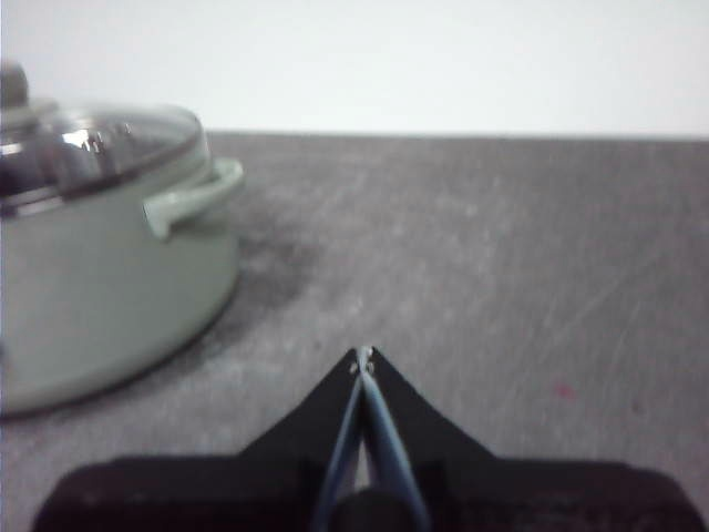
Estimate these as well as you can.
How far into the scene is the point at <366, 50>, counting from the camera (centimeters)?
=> Around 73.8 centimeters
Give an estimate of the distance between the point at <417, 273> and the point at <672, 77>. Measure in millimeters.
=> Around 474 millimeters
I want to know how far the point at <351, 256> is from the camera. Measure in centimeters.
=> Around 45.8 centimeters
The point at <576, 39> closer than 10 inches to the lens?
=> No
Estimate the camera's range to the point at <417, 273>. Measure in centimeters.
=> Around 42.4 centimeters
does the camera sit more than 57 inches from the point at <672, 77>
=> No
